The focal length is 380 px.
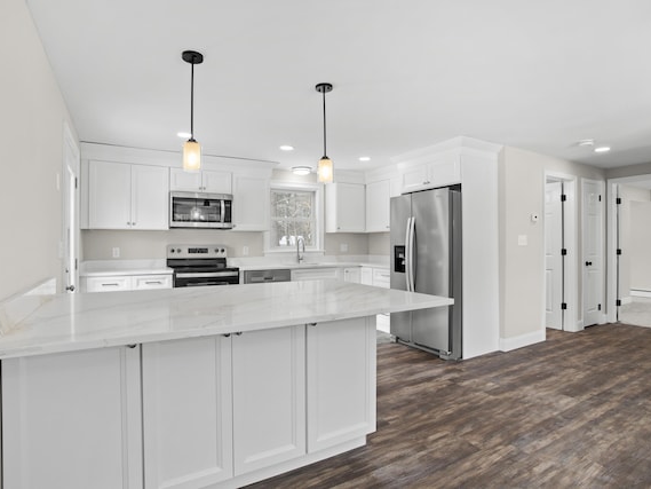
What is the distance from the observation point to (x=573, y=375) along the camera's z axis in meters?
3.58

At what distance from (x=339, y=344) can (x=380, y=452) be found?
0.72m

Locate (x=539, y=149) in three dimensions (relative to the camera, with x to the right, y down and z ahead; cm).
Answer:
(246, -109, 444)

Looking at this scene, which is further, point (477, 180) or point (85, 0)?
point (477, 180)

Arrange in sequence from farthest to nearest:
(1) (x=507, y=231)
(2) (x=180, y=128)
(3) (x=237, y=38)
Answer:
1. (1) (x=507, y=231)
2. (2) (x=180, y=128)
3. (3) (x=237, y=38)

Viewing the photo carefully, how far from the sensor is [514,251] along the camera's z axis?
14.2 ft

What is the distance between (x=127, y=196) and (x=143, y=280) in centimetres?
97

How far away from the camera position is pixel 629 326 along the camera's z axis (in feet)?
18.1

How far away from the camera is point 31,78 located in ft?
5.91

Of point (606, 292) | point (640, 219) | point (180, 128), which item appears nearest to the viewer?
point (180, 128)

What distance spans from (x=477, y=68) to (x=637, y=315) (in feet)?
20.0

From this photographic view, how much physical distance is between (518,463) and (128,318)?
2.18 metres

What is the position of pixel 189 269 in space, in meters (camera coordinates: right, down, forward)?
(-1.62, 0.30, 4.48)

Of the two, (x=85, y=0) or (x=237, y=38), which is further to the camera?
(x=237, y=38)

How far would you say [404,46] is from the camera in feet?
6.88

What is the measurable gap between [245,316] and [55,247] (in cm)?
173

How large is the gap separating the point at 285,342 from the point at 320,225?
3.99 m

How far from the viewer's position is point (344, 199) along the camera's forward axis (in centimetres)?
567

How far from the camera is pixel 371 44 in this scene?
81.4 inches

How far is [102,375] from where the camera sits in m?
1.49

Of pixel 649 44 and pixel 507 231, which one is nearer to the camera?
pixel 649 44

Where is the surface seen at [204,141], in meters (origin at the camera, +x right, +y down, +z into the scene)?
(-1.28, -1.09, 3.99)

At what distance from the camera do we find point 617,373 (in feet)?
11.9
